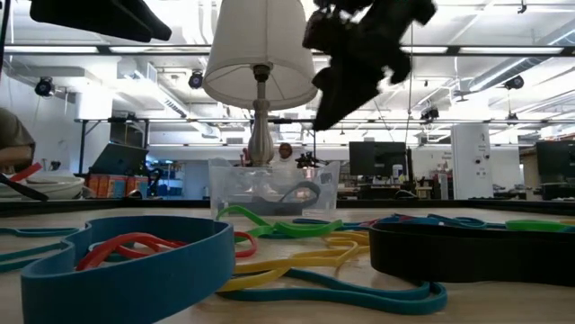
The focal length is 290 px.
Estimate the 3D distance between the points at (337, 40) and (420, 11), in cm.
12.9
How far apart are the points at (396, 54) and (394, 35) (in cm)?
9.0
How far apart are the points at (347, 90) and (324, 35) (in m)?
0.069
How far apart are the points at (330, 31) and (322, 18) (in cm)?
1.8
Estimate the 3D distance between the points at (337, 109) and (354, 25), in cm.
10.3
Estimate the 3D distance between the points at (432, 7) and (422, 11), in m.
0.014
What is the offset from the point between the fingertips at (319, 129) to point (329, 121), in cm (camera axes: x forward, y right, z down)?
-2.0, 1.0, -0.7
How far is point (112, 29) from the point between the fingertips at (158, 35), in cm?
3.6
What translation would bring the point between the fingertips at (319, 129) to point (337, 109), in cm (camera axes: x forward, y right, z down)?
-2.4, 1.9, -2.1
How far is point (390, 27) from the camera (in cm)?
35.5
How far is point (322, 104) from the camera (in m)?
0.390
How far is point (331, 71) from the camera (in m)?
0.408
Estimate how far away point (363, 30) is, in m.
0.350
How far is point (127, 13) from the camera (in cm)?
23.8
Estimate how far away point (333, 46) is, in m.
0.369
